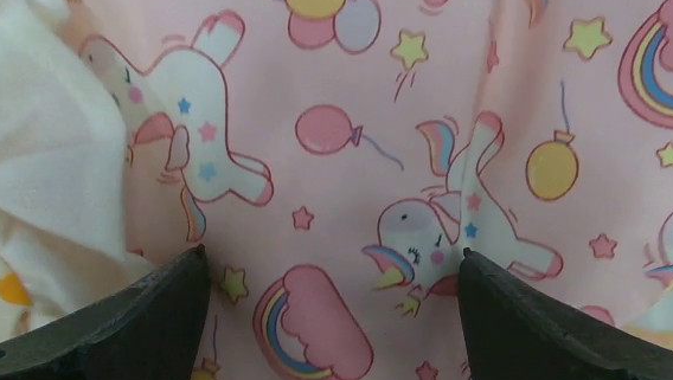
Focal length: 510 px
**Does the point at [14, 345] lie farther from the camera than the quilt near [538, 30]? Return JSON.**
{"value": false}

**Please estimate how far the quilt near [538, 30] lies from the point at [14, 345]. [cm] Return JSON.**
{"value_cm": 14.0}

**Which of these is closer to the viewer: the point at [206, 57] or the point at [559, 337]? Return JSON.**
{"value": "point at [559, 337]"}

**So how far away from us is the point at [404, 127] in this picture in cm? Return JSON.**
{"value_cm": 13.6}

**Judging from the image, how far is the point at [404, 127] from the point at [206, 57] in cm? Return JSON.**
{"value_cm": 5.5}

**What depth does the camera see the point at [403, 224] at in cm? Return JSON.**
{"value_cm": 13.5}

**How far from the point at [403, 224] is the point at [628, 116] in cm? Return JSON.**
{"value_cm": 6.7}

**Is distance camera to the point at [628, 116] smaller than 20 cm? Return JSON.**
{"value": true}

